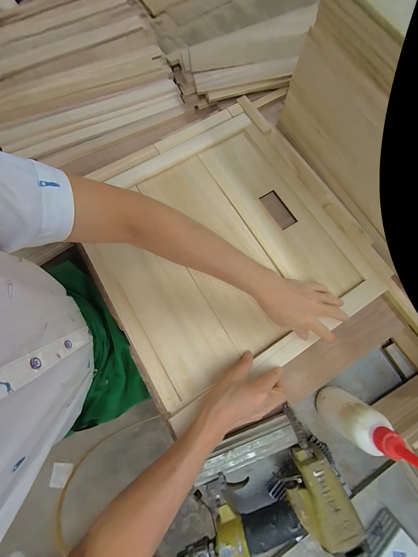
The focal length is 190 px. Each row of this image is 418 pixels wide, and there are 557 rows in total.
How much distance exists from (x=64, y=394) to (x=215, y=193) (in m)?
0.421

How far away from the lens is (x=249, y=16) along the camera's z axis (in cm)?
58.4

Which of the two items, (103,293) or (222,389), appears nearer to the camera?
(222,389)

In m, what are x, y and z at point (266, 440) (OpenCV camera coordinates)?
(0.090, 0.255, 0.294)

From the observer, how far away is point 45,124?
432 mm

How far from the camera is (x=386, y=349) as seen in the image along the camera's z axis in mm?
363

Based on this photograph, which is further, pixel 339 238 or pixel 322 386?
pixel 339 238

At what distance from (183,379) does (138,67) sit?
704 millimetres

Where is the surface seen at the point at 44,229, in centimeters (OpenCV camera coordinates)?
(-14.7, -4.4, 16.8)

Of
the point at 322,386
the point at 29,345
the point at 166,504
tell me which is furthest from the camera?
the point at 322,386

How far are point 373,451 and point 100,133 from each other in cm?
75.9

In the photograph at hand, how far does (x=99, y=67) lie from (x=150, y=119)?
16.8 cm

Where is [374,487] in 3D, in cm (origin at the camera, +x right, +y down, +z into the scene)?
(27.4, 34.4, 30.8)

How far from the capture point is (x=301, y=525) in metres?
0.255

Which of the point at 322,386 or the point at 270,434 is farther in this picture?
the point at 322,386

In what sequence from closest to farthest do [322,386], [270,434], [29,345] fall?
[29,345], [270,434], [322,386]

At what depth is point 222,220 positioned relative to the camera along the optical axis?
1.282 feet

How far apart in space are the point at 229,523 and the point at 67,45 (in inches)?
39.27

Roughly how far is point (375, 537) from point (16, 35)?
4.123ft

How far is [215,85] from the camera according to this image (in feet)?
1.397

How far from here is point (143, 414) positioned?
0.937 m

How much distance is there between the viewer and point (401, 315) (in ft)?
1.174

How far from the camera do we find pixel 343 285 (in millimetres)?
359
